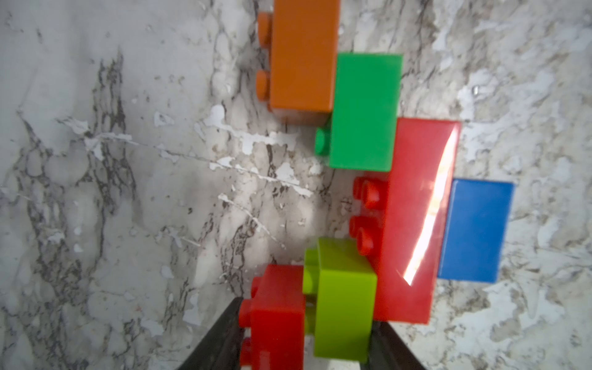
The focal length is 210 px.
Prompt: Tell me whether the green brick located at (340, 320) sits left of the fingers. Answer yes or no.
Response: no

